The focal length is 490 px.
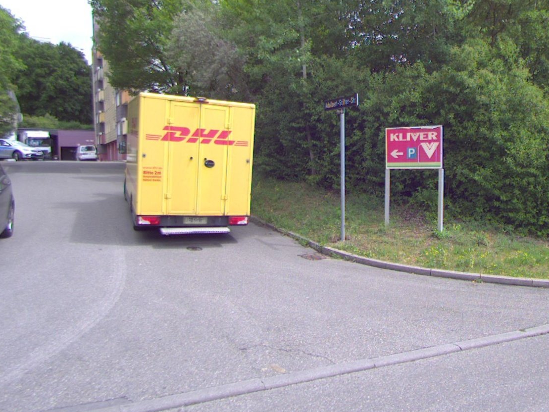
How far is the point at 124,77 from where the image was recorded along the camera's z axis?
24793mm

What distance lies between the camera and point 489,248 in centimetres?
865

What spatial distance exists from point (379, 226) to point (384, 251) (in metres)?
1.29

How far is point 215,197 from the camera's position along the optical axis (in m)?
9.23

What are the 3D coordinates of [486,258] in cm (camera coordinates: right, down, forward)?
(363, 88, 799)

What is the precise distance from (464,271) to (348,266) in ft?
6.16

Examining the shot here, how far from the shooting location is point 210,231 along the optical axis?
9.07 meters

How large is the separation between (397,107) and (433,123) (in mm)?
1046

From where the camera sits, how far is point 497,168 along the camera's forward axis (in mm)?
9566

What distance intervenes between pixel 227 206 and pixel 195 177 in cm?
79

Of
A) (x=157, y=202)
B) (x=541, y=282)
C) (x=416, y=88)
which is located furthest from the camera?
(x=416, y=88)

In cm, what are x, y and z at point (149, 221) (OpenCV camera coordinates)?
(-217, 26, 896)

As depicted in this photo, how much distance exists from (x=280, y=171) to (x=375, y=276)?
26.2 ft

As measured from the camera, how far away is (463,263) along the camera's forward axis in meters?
7.92

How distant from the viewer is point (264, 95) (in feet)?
51.2

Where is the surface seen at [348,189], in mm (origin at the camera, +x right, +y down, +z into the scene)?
(1918, -396, 12453)

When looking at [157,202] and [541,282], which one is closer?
[541,282]

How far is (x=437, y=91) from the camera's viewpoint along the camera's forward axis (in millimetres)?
10149

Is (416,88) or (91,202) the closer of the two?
(416,88)

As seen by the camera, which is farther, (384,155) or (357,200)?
(357,200)

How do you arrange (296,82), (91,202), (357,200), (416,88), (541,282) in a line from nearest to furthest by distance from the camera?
(541,282) → (416,88) → (357,200) → (296,82) → (91,202)

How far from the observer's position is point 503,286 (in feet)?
22.8

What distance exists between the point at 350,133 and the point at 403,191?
75.6 inches
